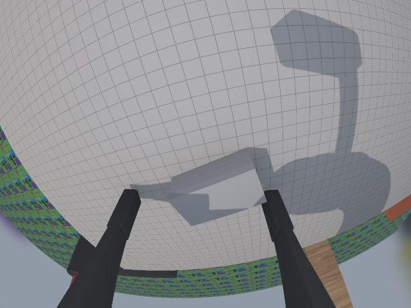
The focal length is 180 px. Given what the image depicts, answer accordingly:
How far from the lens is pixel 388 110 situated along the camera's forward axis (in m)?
0.091

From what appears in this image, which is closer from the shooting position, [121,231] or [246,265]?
[121,231]

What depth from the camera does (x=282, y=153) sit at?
112mm

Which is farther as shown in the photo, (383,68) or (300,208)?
(300,208)

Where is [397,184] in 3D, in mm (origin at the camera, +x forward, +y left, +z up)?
(145, -268, -43)

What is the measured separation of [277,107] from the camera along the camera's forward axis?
0.095 m

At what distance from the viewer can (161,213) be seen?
14.3cm

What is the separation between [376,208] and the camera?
0.554 ft

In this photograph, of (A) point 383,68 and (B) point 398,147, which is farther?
(B) point 398,147

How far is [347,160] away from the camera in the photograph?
11.7 cm

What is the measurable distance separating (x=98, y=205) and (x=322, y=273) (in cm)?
168.2

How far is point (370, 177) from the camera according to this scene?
13.1cm

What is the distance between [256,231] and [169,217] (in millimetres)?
87

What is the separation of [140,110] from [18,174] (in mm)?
2369

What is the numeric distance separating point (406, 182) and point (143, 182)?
352 millimetres

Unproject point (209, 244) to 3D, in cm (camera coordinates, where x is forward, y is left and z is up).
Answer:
(17.4, -0.4, -9.6)

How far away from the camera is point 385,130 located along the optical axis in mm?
101
